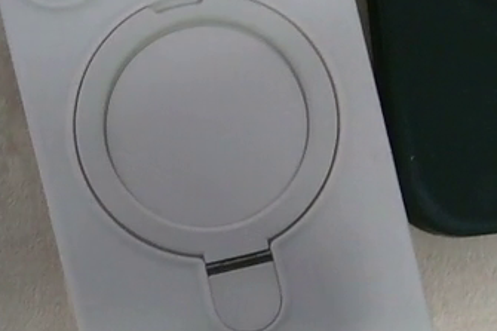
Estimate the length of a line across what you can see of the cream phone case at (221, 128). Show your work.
Real size: about 7.4 cm
Edges: (42, 172), (374, 92)
Apparent size = sqrt((374 - 42)^2 + (172 - 92)^2) = 342 px
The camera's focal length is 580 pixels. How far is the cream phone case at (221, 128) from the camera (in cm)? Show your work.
Depth = focal length * real size / apparent size = 580 * 7.4 / 342 = 12.5 cm
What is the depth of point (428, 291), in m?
0.136
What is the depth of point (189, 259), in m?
0.125
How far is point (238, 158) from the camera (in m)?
0.125
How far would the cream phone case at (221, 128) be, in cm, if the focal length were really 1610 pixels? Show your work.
Depth = focal length * real size / apparent size = 1610 * 7.4 / 342 = 34.8 cm
